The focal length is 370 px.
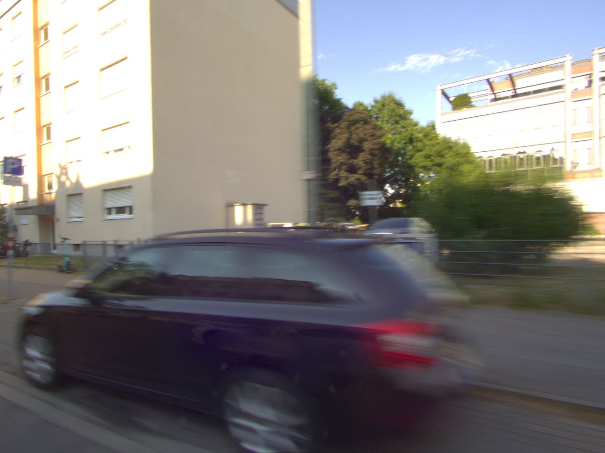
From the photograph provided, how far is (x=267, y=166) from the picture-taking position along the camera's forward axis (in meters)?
21.8

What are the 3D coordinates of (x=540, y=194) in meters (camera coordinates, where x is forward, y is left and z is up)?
(7.73, -4.71, 0.61)

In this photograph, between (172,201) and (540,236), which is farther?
(172,201)

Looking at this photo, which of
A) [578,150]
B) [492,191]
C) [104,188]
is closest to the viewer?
[492,191]

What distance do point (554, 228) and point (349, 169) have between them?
64.7 ft

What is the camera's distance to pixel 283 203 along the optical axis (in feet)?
76.0

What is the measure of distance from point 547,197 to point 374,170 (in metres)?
17.8

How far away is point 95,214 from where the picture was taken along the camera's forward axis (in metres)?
17.5

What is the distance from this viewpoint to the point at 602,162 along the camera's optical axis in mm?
36878

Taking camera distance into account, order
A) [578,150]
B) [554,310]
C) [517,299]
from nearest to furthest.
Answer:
[554,310], [517,299], [578,150]

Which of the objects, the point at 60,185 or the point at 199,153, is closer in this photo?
the point at 199,153

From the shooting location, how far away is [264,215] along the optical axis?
62.1 feet

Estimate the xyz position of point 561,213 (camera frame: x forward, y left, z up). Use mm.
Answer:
(7499, -4962, 248)

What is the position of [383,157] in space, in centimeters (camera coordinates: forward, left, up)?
(2583, -548, 454)

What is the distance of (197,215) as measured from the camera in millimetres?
17180

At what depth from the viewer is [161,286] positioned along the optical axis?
2.78m

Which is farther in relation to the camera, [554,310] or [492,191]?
[492,191]

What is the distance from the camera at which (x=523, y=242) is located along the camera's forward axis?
815cm

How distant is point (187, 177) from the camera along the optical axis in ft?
54.9

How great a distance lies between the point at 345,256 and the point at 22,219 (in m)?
27.0

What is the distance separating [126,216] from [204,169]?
4114 mm

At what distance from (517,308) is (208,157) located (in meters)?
14.8

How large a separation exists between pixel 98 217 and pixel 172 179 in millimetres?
4673
